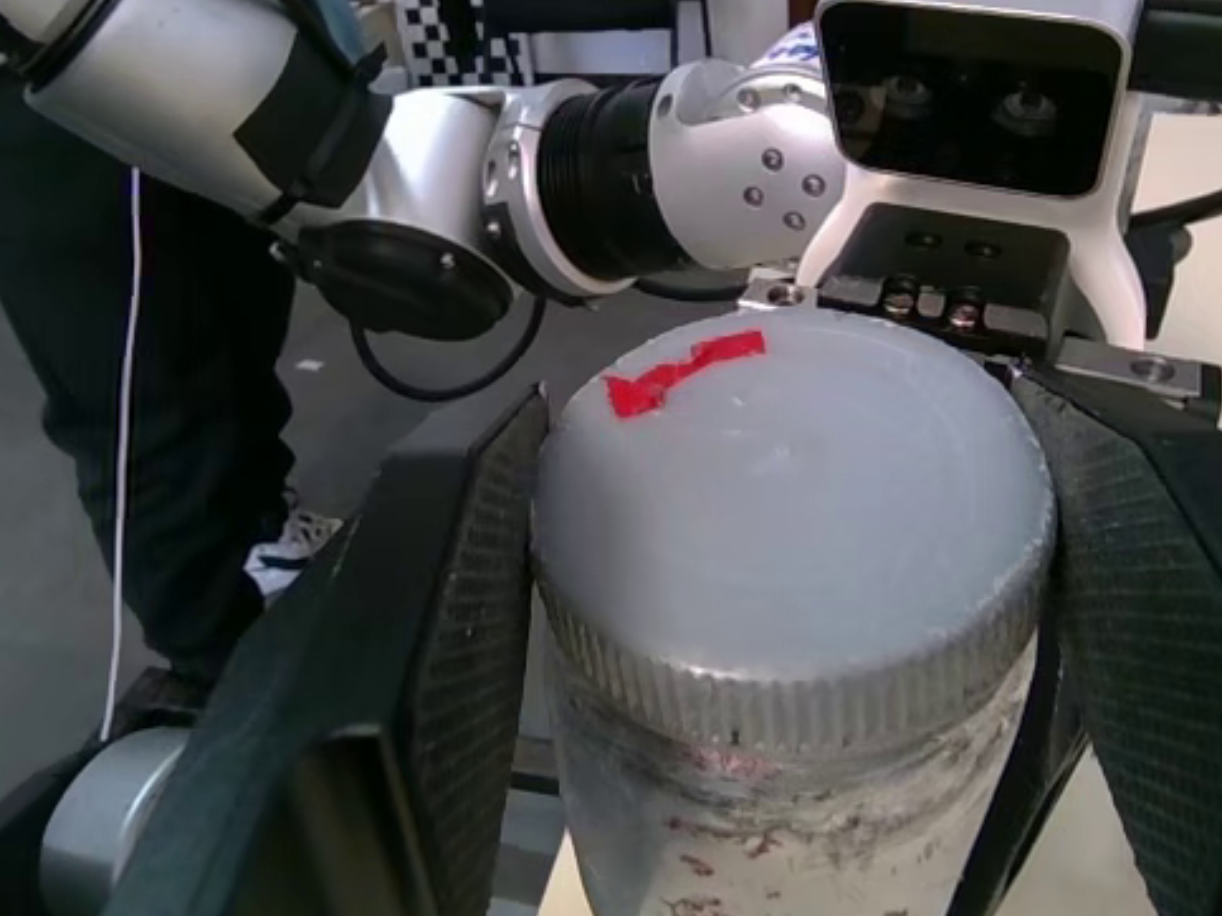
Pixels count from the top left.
How much is the width of the grey ribbed lid (millimetres)?

45 mm

